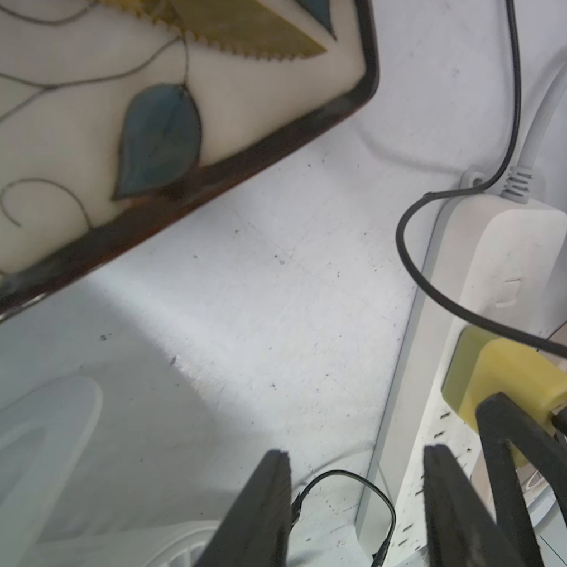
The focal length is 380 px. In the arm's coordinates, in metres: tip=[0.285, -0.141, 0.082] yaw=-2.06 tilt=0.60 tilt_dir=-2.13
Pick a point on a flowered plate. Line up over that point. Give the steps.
Flowered plate: at (363, 87)
Spot straight below the gripper: (236, 318)
Error right in the picture: about 0.044 m
Error up in the picture: about 0.074 m
Picture right, in the arm's axes = (cos(yaw), sin(yaw)) = (cos(-2.06), sin(-2.06)) = (-0.470, -0.883)
Picture up, in the arm's axes = (-sin(yaw), cos(yaw)) = (0.883, -0.470)
Move = error right * picture right + error up * picture up = 0.044 * (-0.470, -0.883) + 0.074 * (0.883, -0.470) = (0.045, -0.074) m
New position = tip + move = (0.285, -0.141) + (0.045, -0.074) = (0.330, -0.215) m
Distance to move = sqrt(0.045^2 + (-0.074)^2) = 0.087 m
Lined up before moving (within 0.02 m)? 0.087 >= 0.02, so no
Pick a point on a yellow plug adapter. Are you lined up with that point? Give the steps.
Yellow plug adapter: at (509, 378)
Spot straight below the gripper: (236, 318)
Error right in the picture: about 0.099 m
Error up in the picture: about -0.038 m
Picture right, in the arm's axes = (cos(yaw), sin(yaw)) = (cos(-2.06), sin(-2.06)) = (-0.470, -0.883)
Picture up, in the arm's axes = (-sin(yaw), cos(yaw)) = (0.883, -0.470)
Move = error right * picture right + error up * picture up = 0.099 * (-0.470, -0.883) + (-0.038) * (0.883, -0.470) = (-0.080, -0.070) m
New position = tip + move = (0.285, -0.141) + (-0.080, -0.070) = (0.205, -0.211) m
Distance to move = sqrt((-0.080)^2 + (-0.070)^2) = 0.106 m
Lined up (within 0.02 m)? 0.106 >= 0.02, so no
